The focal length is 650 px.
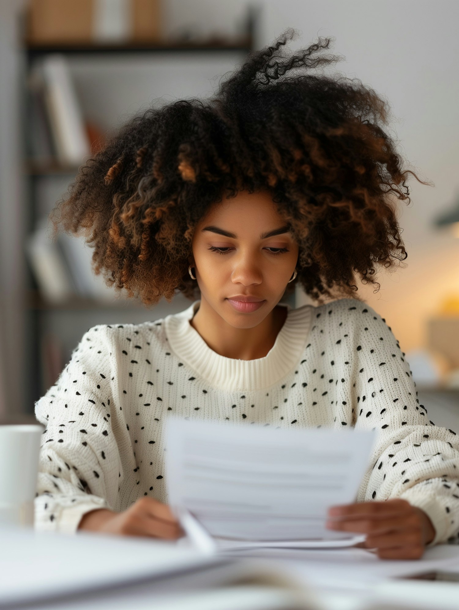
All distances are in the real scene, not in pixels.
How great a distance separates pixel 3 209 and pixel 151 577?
2551 mm

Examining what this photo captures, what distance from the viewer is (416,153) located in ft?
9.36

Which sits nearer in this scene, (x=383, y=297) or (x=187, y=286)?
(x=187, y=286)

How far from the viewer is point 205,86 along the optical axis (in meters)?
2.84

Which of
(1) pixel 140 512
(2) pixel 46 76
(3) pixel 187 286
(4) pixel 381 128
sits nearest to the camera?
(1) pixel 140 512

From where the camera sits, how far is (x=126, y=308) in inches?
113

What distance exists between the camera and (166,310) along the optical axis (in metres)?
2.83

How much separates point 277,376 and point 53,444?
0.44 meters

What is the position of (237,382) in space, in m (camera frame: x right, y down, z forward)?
(0.01, 0.14, 1.16)

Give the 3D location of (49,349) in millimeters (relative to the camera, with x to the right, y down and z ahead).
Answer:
(-765, 188, 2773)

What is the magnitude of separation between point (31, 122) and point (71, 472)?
225 centimetres

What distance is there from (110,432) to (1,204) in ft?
6.46

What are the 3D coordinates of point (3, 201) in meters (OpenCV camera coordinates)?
(-0.93, -0.43, 2.70)

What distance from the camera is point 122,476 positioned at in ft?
3.56

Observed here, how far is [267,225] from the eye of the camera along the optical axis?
3.33 feet

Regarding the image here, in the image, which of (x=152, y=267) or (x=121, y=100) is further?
(x=121, y=100)

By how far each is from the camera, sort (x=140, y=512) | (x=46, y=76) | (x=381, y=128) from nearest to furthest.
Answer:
(x=140, y=512) < (x=381, y=128) < (x=46, y=76)

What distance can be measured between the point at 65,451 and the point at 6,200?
2056 millimetres

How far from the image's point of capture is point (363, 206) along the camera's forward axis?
1.03 metres

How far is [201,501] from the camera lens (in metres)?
0.62

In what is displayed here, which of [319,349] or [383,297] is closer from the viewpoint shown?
[319,349]

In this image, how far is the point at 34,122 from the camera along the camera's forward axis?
2740mm

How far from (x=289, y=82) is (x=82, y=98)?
2039 millimetres
